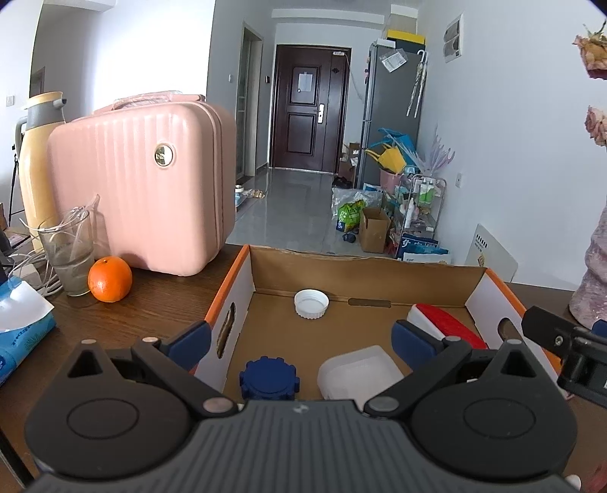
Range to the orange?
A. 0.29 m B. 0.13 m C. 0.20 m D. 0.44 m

A

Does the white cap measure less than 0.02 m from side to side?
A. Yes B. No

B

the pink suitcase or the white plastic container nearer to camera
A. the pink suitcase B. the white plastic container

B

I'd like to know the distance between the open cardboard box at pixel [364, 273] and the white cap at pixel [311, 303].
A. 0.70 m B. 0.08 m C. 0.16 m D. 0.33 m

B

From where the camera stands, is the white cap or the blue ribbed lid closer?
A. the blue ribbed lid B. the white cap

A

